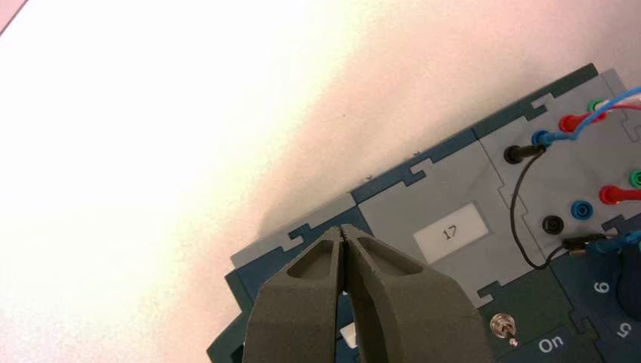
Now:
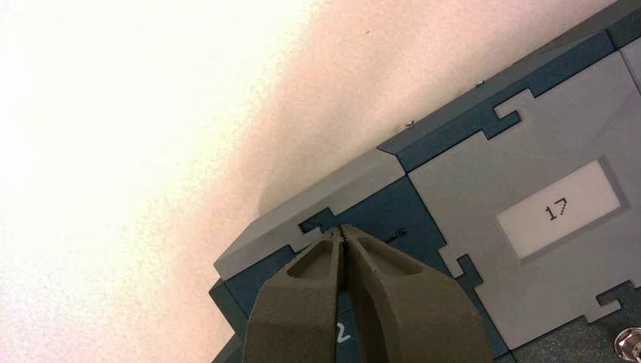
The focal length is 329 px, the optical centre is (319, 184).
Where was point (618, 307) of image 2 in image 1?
[491, 299]
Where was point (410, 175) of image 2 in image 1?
[359, 205]
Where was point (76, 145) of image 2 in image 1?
[131, 179]
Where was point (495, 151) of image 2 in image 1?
[411, 194]
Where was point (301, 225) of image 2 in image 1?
[290, 234]
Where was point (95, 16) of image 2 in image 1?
[160, 93]
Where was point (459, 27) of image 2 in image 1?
[405, 116]
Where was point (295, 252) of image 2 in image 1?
[287, 252]
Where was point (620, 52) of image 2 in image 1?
[479, 141]
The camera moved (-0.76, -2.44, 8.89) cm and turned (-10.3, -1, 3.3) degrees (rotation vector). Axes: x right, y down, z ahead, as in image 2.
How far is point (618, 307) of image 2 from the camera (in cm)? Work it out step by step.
In image 1: (491, 299)
Lens distortion: small
Without the rotation = (491, 299) rotated by (10.3, 1, -3.3) degrees = (495, 227)
Disparity in x = 495 - 618 = -123 px
Pixels from centre = 495 - 319 = 176 px
Depth = (focal length * move right - pixels from centre * move ahead) / disparity = (329 * (-0.76) - 176 * 8.89) / (-123) = (-250.04 - 1564.64) / (-123) = -1814.68 / (-123) = 14.8 cm
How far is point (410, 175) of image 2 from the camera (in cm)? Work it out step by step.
In image 1: (359, 205)
Lens distortion: small
Without the rotation = (359, 205) rotated by (10.3, 1, -3.3) degrees = (365, 143)
Disparity in x = 365 - 410 = -45 px
Pixels from centre = 365 - 319 = 46 px
Depth = (focal length * move right - pixels from centre * move ahead) / disparity = (329 * (-0.76) - 46 * 8.89) / (-45) = (-250.04 - 408.94) / (-45) = -658.98 / (-45) = 14.6 cm
